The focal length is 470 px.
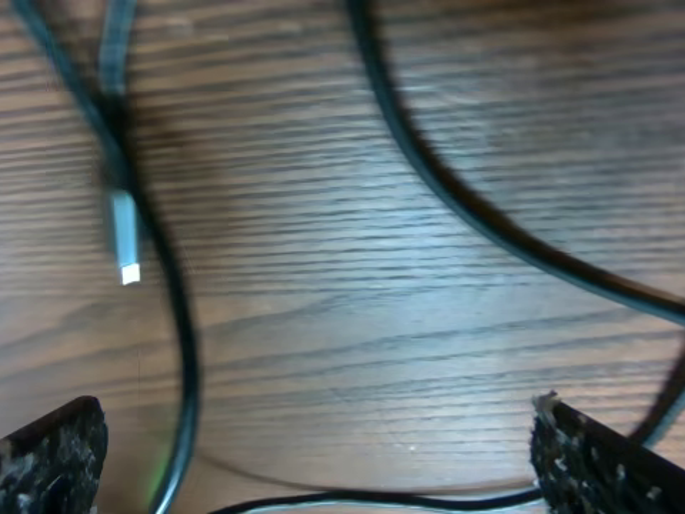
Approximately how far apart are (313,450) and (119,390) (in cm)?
7.8

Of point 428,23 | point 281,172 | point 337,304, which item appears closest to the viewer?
point 428,23

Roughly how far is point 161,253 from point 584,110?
10.2 centimetres

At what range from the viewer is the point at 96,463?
0.090 meters

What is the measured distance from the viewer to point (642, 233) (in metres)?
0.101

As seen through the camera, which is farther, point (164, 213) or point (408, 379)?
point (408, 379)

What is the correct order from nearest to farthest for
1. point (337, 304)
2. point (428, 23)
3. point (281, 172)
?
point (428, 23) < point (281, 172) < point (337, 304)

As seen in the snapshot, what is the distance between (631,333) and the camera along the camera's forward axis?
12.0cm

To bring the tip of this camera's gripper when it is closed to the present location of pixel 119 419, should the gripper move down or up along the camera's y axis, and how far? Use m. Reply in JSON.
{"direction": "down", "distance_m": 0.033}

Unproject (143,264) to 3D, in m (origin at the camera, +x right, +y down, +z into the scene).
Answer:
(-0.055, 0.002, 0.125)

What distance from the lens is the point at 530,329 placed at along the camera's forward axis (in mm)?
124

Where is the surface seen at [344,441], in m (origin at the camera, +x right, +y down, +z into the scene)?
(0.001, 0.070, 0.175)

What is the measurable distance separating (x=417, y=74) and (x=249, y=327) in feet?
0.282

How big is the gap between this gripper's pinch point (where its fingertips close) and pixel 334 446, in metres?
0.091

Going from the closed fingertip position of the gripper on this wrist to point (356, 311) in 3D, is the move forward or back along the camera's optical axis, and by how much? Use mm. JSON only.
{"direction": "forward", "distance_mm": 32}

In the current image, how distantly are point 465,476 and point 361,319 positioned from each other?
9.5 centimetres

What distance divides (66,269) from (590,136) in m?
0.135

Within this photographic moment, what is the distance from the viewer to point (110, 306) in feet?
0.454

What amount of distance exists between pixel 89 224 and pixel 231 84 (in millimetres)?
58

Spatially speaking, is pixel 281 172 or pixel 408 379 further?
pixel 408 379

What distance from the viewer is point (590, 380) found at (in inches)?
5.29

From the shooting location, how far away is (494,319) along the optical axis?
0.123 meters

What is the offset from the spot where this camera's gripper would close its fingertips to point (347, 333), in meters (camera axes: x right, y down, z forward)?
(0.007, -0.012, 0.038)

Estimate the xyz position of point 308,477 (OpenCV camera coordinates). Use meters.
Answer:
(-0.015, 0.096, 0.200)

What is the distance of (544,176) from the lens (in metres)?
0.095

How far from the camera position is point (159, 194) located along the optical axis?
0.108 m

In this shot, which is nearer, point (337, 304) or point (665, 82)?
point (665, 82)
